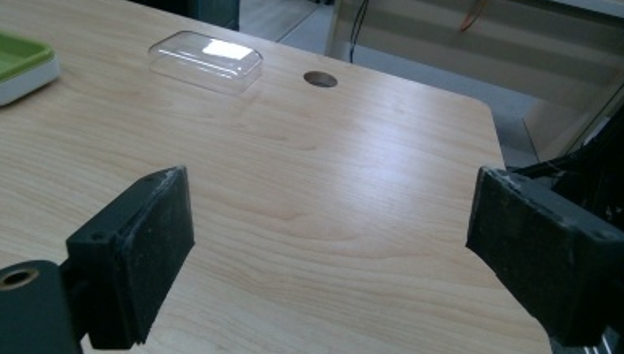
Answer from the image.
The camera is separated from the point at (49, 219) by 25.3 centimeters.
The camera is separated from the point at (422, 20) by 128.6 centimeters.
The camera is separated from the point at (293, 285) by 24.3 centimeters.
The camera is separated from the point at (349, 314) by 23.4 centimeters.
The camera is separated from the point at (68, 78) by 39.7 centimeters.
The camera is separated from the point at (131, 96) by 38.9 centimeters.
